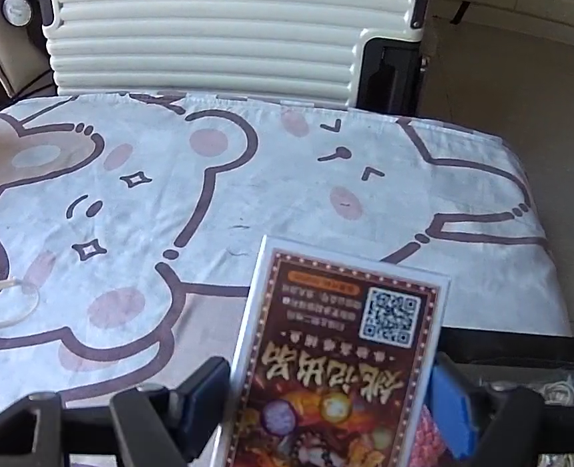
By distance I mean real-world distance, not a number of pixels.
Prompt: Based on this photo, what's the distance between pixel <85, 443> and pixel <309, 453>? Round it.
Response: They're about 6 centimeters apart.

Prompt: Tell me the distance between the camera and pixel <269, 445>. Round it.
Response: Looks like 12 centimeters.

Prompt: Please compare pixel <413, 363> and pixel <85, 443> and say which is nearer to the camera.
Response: Closer: pixel <85, 443>

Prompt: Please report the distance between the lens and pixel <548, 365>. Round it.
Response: It's about 29 centimeters away.

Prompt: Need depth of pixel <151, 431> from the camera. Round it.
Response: Around 8 centimeters.

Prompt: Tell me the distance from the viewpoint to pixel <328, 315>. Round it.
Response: Its depth is about 13 centimeters.

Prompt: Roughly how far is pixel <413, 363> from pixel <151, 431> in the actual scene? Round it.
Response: Straight line: 7 centimeters.

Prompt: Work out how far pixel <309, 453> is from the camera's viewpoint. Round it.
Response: Roughly 12 centimeters from the viewpoint.

